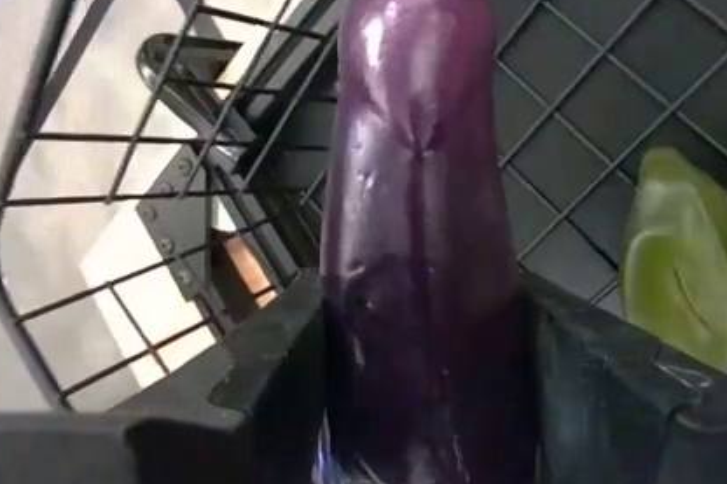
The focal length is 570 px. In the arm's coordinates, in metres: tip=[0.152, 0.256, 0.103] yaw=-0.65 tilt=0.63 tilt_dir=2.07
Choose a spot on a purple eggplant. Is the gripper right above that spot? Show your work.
Purple eggplant: at (416, 191)
Going straight down, the gripper lands at: (422, 294)
Error right in the image ≈ 0.012 m
Error up in the image ≈ 0.023 m
Image right, in the arm's axes = (cos(yaw), sin(yaw)) = (cos(-0.65), sin(-0.65)) = (0.796, -0.605)
Image up, in the arm's axes = (-sin(yaw), cos(yaw)) = (0.605, 0.796)
Move = error right × image right + error up × image up = 0.012 × (0.796, -0.605) + 0.023 × (0.605, 0.796) = (0.023, 0.011) m
New position = tip + move = (0.152, 0.256) + (0.023, 0.011) = (0.175, 0.267) m
Distance to move = √(0.023² + 0.011²) = 0.025 m
Lined up (within 0.02 m)? 0.025 ≥ 0.02, so no
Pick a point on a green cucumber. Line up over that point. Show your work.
Green cucumber: at (706, 287)
Going straight down, the gripper lands at: (422, 294)
Error right in the image ≈ 0.043 m
Error up in the image ≈ -0.010 m
Image right, in the arm's axes = (cos(yaw), sin(yaw)) = (cos(-0.65), sin(-0.65)) = (0.796, -0.605)
Image up, in the arm's axes = (-sin(yaw), cos(yaw)) = (0.605, 0.796)
Move = error right × image right + error up × image up = 0.043 × (0.796, -0.605) + (-0.010) × (0.605, 0.796) = (0.028, -0.034) m
New position = tip + move = (0.152, 0.256) + (0.028, -0.034) = (0.180, 0.222) m
Distance to move = √(0.028² + (-0.034)²) = 0.044 m
Lined up already (within 0.02 m)? 0.044 ≥ 0.02, so no
